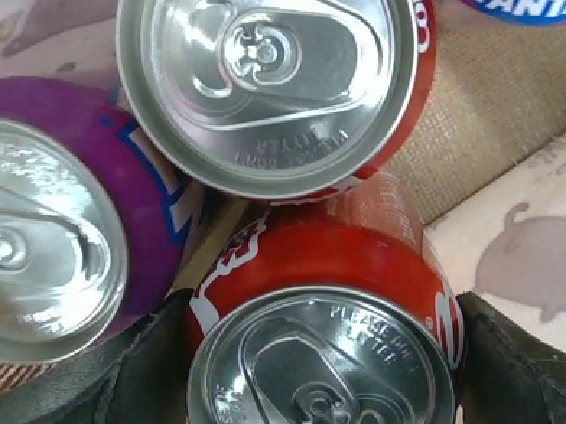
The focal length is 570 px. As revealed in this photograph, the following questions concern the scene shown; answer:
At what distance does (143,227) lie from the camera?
11.7cm

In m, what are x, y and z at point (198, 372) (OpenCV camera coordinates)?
(-0.017, 0.032, 0.113)

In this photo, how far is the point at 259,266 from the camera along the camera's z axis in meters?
0.112

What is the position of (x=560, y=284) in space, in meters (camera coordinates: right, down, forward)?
(0.078, 0.020, 0.152)

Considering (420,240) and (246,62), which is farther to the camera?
(420,240)

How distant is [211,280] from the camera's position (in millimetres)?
118

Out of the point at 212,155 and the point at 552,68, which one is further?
the point at 552,68

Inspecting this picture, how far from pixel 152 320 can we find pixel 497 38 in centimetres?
15.5

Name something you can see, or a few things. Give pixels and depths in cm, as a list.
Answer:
- glossy red can (324, 380): 10.8 cm

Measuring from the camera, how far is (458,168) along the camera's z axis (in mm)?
214

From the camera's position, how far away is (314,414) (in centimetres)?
11.0

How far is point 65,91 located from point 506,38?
0.151 meters

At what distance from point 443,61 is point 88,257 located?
145 millimetres

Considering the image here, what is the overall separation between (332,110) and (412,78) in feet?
0.049

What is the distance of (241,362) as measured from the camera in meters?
0.110

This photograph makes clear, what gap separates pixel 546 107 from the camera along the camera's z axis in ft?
0.668

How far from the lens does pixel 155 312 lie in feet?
0.412
